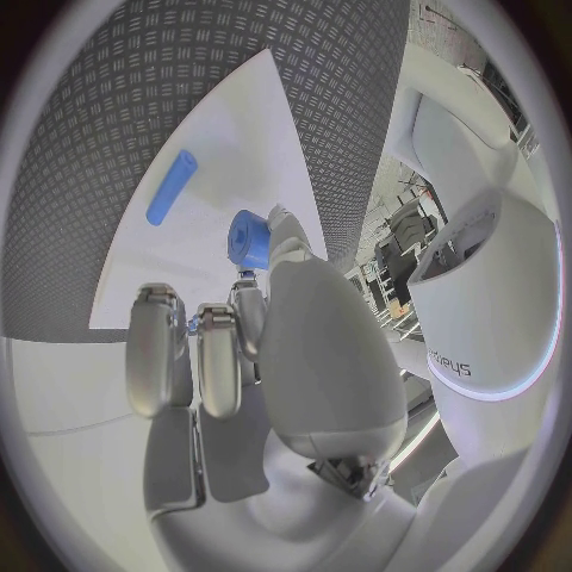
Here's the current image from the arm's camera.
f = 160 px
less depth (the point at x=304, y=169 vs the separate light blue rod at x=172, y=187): the separate light blue rod at x=172, y=187
